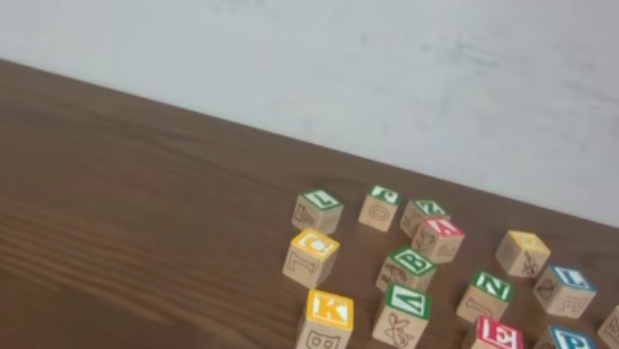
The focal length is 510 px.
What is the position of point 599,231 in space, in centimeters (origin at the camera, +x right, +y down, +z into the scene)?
(33.0, 6.7, 60.3)

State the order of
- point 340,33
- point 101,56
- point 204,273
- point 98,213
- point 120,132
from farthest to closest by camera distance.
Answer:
point 101,56
point 340,33
point 120,132
point 98,213
point 204,273

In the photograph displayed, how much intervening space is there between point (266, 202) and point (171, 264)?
13.4 centimetres

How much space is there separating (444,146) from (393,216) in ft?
0.577

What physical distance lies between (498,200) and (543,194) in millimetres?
59

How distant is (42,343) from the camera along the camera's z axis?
0.894ft

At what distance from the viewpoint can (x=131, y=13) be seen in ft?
1.940

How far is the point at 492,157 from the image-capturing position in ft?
2.017

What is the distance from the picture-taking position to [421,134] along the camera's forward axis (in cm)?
61.3

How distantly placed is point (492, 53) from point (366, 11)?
14.1 centimetres

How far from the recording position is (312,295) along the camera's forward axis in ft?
1.070

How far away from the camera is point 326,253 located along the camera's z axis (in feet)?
1.232

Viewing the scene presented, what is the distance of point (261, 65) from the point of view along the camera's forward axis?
1.969ft

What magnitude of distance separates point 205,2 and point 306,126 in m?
0.184

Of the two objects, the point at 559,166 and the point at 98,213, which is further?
the point at 559,166

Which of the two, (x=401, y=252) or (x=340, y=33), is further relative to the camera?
(x=340, y=33)

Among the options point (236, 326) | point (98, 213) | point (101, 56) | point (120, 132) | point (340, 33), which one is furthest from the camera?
point (101, 56)

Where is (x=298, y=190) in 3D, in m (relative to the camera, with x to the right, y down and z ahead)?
(-0.012, 0.016, 0.515)

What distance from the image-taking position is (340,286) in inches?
15.53

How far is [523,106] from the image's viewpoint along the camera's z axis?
0.586m

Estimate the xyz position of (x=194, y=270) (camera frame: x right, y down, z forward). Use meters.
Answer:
(-0.086, 0.071, 0.364)

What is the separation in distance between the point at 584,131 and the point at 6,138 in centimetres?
60.7

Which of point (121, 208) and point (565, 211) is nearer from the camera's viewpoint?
point (121, 208)
